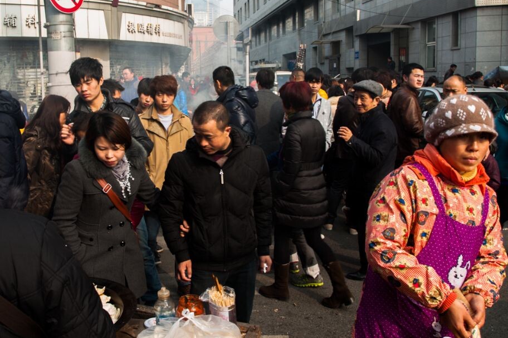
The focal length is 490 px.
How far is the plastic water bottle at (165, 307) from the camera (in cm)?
270.9
